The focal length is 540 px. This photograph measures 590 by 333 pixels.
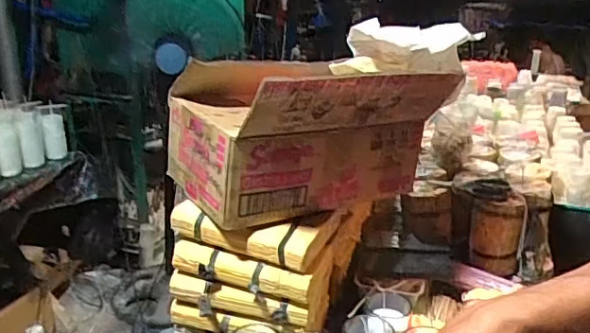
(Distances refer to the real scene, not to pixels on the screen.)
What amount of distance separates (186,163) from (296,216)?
0.581 feet

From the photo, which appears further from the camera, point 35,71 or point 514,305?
point 35,71

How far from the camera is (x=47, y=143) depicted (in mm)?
1682

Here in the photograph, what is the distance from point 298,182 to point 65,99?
1.824 metres

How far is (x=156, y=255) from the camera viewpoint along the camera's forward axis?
2384mm

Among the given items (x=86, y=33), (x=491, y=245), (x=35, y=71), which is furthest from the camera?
(x=35, y=71)

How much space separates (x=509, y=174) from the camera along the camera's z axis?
1128 mm

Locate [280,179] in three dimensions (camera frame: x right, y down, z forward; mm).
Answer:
(-20, 17, 722)

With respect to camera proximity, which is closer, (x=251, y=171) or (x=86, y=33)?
(x=251, y=171)

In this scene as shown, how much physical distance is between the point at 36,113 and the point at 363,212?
1.196 m

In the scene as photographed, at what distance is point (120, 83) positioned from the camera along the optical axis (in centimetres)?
210.1

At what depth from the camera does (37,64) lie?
220.2 centimetres

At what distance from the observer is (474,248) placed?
3.323 ft

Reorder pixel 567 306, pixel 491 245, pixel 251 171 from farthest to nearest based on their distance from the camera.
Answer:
1. pixel 491 245
2. pixel 251 171
3. pixel 567 306

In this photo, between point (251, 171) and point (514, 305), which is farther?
point (251, 171)

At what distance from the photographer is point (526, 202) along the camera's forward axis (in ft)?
3.252

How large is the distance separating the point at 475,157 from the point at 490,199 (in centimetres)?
23.7

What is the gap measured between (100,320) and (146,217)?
681 millimetres

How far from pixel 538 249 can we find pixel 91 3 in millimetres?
1549

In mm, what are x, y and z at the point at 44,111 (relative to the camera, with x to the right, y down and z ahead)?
(-785, -174, 1683)

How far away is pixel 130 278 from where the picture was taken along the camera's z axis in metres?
2.192

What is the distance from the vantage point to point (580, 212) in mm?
1372

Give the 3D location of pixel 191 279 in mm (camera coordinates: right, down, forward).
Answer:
(-150, 163, 775)
